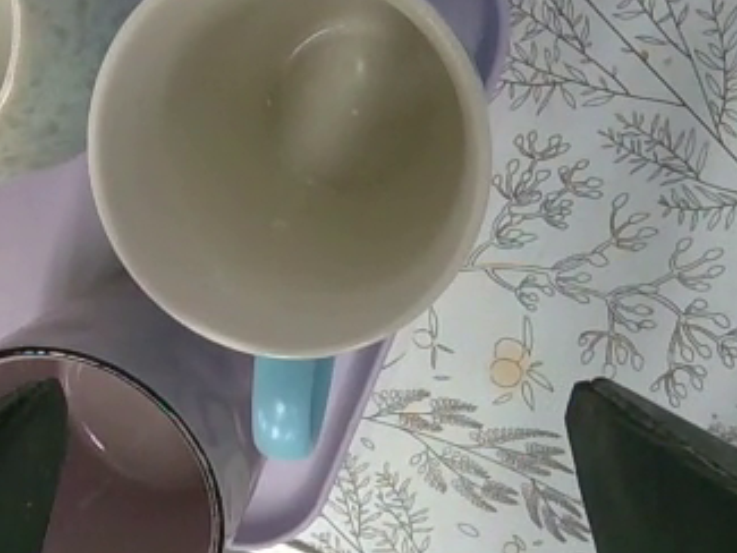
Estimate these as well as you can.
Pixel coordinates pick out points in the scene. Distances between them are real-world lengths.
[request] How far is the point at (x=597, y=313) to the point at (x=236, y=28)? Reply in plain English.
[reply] From the point at (x=597, y=313) to the point at (x=236, y=28) it is 14.4cm.
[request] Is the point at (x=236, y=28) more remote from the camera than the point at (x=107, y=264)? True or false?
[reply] False
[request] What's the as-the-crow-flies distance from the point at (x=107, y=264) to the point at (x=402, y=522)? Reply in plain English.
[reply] The actual distance between the point at (x=107, y=264) and the point at (x=402, y=522) is close to 13.7cm.
